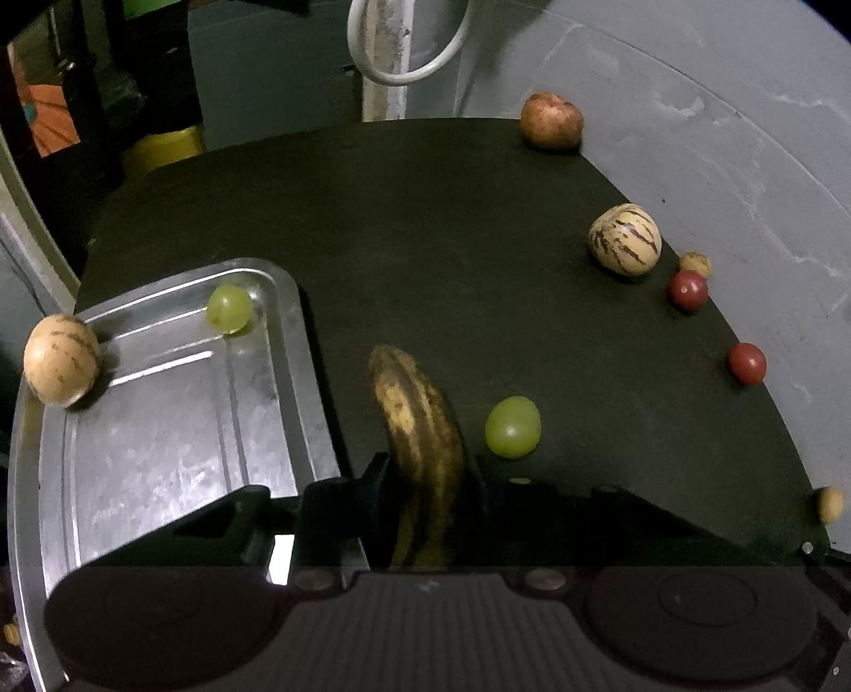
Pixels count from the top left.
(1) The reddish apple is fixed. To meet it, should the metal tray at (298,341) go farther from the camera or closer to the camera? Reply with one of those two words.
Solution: farther
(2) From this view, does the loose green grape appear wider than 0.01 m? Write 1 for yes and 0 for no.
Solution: 1
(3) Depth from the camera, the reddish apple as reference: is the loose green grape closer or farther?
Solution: closer
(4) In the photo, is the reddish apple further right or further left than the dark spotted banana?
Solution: right
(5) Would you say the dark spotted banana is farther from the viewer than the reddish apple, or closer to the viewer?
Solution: closer
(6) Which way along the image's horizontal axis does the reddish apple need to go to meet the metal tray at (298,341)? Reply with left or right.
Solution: left
